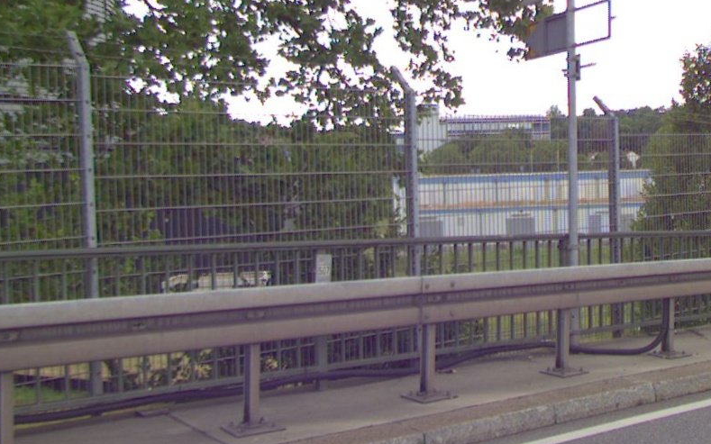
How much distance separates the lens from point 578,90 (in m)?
7.63

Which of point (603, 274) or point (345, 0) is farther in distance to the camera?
point (345, 0)

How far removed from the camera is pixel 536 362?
2866cm

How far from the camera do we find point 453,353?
3077 centimetres

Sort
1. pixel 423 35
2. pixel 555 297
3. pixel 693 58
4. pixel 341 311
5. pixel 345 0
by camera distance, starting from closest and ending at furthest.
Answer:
pixel 341 311
pixel 555 297
pixel 345 0
pixel 423 35
pixel 693 58

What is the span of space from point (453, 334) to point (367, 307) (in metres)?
3.11

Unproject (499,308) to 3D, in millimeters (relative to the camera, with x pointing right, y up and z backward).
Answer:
(1027, -583, -6254)

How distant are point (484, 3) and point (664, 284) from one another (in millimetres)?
5173

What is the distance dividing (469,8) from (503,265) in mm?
3944

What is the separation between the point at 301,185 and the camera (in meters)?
9.57

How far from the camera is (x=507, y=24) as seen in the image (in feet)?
35.5

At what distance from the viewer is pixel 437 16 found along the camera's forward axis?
12.2 metres

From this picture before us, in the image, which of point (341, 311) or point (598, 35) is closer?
point (341, 311)

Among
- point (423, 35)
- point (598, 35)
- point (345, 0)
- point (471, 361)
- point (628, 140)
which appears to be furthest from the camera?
point (471, 361)

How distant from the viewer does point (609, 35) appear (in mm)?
7187

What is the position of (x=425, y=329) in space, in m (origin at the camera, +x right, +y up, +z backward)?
(0.57, -0.81, -7.01)

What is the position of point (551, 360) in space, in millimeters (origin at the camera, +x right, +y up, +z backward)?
(6531, -4400, -29114)

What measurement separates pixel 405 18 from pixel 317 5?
11.2 feet

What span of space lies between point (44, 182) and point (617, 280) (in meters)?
5.22

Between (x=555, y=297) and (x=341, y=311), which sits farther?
(x=555, y=297)

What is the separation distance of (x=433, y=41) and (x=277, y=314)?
621 centimetres

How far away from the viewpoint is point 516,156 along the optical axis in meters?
7.62

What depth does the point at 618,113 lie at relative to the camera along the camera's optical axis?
8.43 m
